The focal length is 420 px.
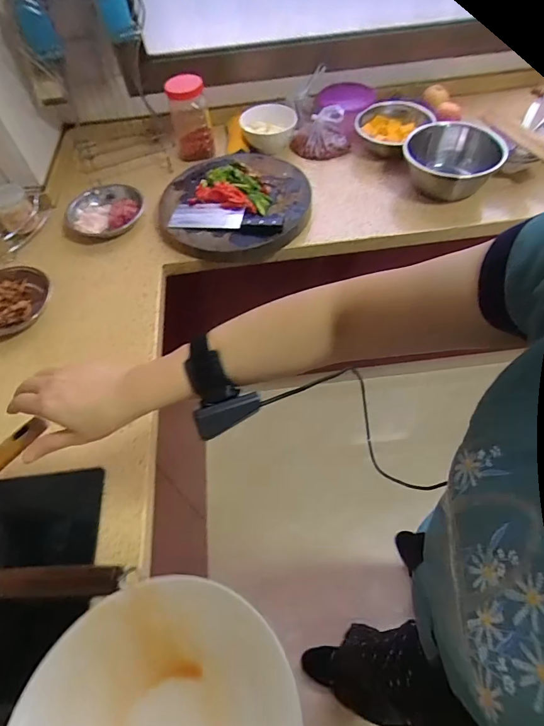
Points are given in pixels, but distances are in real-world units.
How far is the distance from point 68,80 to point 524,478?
144.5 centimetres

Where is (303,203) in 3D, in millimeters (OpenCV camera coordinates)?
(79, -397, 1048)

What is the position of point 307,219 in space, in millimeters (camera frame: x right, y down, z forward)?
(86, -345, 1015)

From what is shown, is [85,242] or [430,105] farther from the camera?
[430,105]

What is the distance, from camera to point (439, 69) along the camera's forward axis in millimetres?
1255

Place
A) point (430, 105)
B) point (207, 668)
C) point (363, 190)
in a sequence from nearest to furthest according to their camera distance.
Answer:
point (207, 668) → point (363, 190) → point (430, 105)

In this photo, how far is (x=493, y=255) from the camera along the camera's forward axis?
29.5cm

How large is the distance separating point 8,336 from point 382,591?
1.244 metres

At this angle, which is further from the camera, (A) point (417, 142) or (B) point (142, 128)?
(B) point (142, 128)

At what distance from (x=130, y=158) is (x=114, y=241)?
14.18 inches

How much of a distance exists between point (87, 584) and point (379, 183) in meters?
1.112

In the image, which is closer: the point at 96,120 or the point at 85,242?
the point at 85,242

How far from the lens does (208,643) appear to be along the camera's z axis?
1.046 feet

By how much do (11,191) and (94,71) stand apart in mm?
423

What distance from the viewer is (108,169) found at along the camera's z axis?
1.234m

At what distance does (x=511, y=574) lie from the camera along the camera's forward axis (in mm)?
277

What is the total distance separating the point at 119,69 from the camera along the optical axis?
1141mm

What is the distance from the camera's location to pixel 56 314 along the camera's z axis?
0.929 meters

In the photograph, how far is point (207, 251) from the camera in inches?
38.95

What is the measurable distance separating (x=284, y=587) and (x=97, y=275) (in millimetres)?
1038

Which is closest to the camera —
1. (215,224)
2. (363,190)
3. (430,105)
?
(215,224)

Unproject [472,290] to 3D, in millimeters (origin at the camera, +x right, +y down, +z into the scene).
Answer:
(165, -59, 346)

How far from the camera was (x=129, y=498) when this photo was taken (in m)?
0.701
